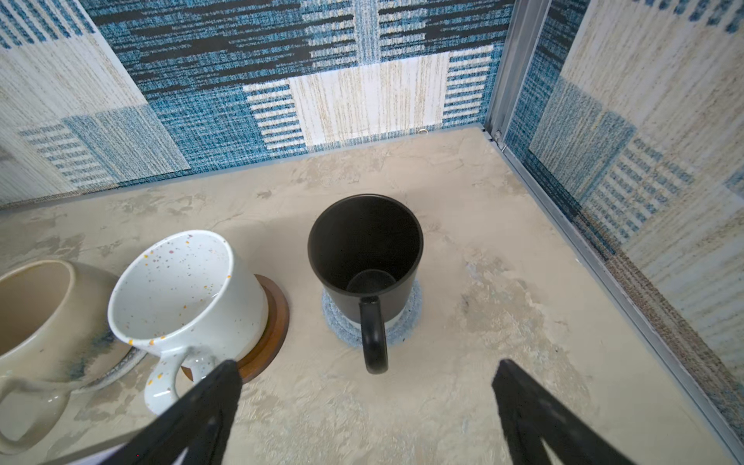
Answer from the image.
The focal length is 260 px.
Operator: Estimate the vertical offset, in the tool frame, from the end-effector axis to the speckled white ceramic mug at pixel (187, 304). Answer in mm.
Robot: down 91 mm
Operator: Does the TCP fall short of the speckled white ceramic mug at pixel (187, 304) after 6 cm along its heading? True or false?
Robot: true
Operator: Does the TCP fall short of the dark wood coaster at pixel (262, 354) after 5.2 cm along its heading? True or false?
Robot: true
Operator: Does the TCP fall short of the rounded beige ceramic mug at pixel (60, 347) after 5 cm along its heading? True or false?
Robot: true
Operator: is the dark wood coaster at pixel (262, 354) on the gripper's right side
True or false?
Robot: false
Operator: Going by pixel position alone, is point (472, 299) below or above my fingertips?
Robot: above
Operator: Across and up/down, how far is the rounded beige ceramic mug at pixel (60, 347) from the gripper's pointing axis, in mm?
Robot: left 233 mm and down 79 mm
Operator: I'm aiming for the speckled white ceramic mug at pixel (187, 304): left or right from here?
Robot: left
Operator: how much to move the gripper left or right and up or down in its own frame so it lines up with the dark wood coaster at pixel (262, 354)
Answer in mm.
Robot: left 98 mm and down 124 mm
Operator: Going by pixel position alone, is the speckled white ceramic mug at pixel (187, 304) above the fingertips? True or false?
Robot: true
